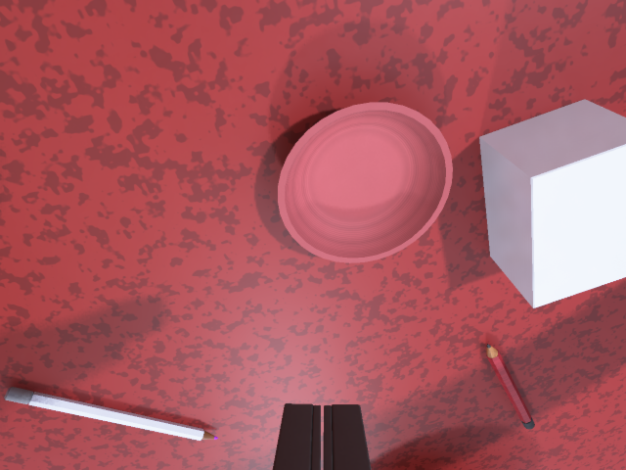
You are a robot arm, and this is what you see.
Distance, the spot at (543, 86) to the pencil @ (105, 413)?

~11.4 in

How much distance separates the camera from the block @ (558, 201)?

It's roughly 7.0 in from the lens.

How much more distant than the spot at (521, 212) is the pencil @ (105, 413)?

2.9 in.

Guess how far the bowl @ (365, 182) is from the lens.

Maybe 8.1 in.

